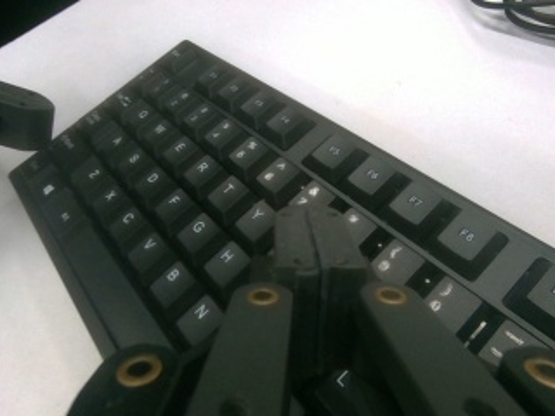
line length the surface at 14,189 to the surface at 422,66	24 cm
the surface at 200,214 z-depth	15 cm
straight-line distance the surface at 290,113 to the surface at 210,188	5 cm
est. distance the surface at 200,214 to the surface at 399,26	16 cm
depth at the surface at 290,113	17 cm
